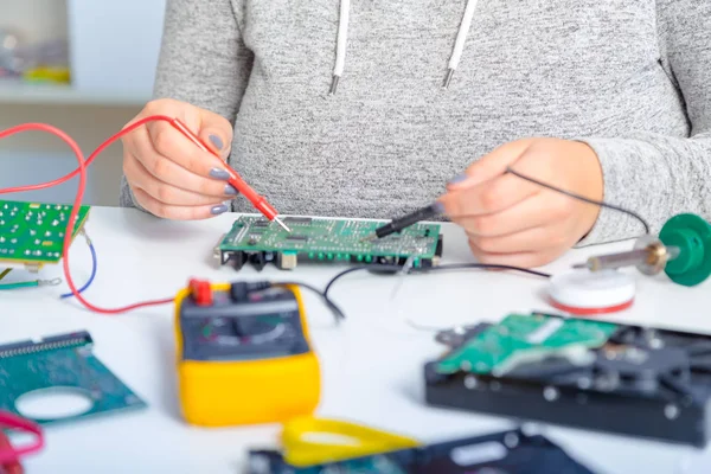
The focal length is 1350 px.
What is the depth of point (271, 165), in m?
1.387
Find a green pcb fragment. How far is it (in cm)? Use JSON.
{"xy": [524, 343], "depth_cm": 83.9}
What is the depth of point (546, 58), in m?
1.305
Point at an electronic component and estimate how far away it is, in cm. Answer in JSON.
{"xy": [324, 242], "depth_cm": 109.9}
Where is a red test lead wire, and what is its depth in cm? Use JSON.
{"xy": [235, 178], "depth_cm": 112.7}
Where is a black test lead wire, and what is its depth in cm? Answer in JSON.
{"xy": [439, 210], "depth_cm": 104.7}
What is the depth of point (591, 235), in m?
1.131
